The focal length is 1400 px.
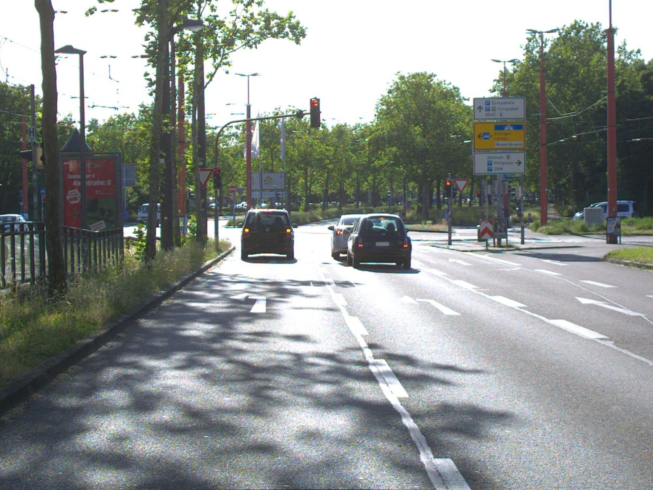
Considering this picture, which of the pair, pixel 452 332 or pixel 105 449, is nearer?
pixel 105 449

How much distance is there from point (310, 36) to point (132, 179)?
18134mm

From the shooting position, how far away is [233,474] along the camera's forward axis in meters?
8.22

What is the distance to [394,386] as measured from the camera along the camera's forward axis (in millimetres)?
12488

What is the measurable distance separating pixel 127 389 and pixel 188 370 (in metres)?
1.71

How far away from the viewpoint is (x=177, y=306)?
22.2 metres

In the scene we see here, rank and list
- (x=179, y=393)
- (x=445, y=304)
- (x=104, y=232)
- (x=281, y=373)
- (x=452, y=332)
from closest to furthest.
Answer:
(x=179, y=393), (x=281, y=373), (x=452, y=332), (x=445, y=304), (x=104, y=232)

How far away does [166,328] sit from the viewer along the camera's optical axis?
1820cm

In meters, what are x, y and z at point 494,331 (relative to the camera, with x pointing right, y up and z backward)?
(2.23, -1.14, -18.63)

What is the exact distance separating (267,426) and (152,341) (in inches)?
248

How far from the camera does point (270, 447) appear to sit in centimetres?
917

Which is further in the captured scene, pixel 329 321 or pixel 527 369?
pixel 329 321

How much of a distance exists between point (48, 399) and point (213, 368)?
272 centimetres

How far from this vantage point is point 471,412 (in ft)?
36.2

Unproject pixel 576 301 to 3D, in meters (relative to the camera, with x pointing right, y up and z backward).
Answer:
(4.47, -1.00, -25.07)

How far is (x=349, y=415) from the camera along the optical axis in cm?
1081

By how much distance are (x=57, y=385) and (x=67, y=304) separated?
598cm

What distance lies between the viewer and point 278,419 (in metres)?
10.5

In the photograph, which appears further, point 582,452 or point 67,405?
point 67,405

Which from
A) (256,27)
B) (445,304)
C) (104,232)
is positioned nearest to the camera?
(445,304)

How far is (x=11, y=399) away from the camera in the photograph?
1040cm

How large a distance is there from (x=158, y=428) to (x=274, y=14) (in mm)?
39539

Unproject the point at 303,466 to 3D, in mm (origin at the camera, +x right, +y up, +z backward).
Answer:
(-146, -1367, -8709)
